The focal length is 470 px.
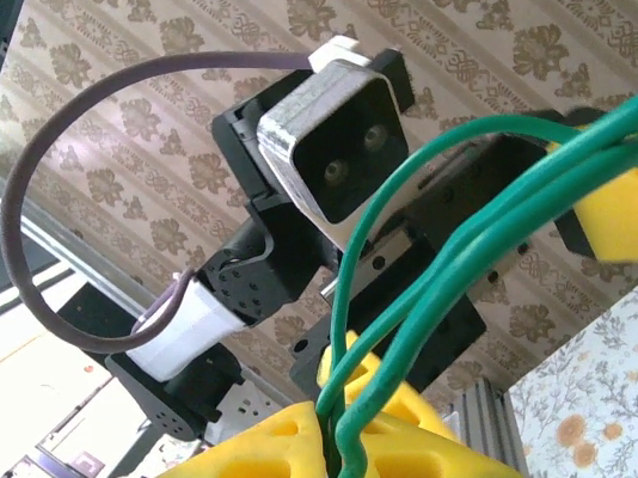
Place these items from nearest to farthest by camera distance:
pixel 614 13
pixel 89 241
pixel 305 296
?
pixel 614 13 < pixel 305 296 < pixel 89 241

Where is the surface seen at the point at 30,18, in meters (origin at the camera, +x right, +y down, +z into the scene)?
(-0.447, -0.342, 0.730)

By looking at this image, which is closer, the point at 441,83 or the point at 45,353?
the point at 441,83

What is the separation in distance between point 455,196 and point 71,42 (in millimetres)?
754

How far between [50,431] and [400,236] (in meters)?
4.09

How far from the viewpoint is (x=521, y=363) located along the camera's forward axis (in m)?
0.74

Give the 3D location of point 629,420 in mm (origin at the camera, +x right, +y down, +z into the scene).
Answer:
(318, 186, 465)

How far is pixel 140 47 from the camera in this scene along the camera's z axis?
706 mm

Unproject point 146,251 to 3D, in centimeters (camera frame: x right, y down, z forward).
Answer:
(-30.5, 2.2, 82.6)

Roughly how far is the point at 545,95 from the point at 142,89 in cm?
58.5

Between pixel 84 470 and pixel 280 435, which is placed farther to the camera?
pixel 84 470

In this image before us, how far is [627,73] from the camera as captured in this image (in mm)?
581

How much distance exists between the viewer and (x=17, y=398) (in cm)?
353.5

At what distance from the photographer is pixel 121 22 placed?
700 mm

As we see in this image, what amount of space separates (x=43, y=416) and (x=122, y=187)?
11.684 ft

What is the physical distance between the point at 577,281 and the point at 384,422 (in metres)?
0.71

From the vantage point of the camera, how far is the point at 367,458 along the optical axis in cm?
6.7

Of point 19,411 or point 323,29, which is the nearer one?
point 323,29

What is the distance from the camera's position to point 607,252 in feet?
0.61

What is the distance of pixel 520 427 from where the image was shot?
600mm

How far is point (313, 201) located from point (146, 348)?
13.33 inches

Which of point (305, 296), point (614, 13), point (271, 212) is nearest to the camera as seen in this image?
point (271, 212)

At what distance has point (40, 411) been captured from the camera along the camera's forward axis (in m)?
3.54
